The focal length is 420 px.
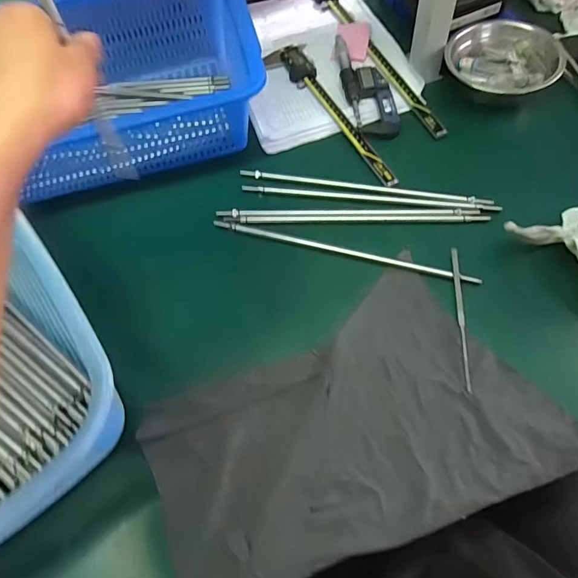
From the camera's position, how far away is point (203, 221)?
46.7cm

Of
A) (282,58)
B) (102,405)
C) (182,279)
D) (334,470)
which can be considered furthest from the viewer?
(282,58)

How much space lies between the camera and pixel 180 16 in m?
0.56

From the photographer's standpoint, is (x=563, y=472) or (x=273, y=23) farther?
(x=273, y=23)

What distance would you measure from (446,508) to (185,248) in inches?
13.12

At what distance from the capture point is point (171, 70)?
587mm

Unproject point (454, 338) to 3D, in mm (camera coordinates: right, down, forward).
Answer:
(148, 45, 378)

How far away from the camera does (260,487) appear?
1.117 feet

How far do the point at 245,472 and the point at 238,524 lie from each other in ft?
0.12

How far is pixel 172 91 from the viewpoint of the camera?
0.54 meters

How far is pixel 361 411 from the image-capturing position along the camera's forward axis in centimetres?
35.8

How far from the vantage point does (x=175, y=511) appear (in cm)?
32.9

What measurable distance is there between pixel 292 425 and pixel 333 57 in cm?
46.9

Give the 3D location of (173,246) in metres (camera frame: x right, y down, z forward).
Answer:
(-0.122, -0.045, 0.450)

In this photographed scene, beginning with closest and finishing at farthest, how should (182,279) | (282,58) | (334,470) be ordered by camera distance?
(334,470) < (182,279) < (282,58)

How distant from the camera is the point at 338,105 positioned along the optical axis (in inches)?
20.49

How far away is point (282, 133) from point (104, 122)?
7.90 inches

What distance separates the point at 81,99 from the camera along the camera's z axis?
0.23 m

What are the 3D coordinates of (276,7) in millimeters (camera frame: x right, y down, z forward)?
(-18, -418, 624)

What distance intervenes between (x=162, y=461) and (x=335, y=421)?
145 millimetres

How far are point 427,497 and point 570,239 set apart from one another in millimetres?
256

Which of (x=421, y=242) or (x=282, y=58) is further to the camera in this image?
(x=282, y=58)
